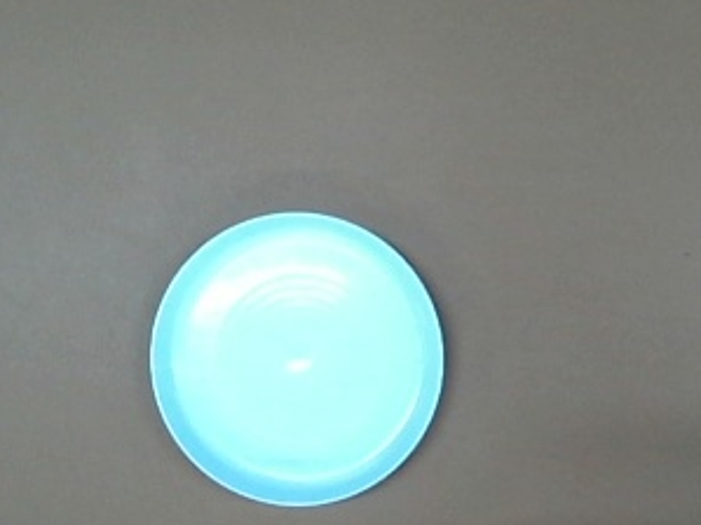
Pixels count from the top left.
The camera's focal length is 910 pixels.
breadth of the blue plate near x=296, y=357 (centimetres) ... 18
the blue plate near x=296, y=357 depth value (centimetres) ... 58
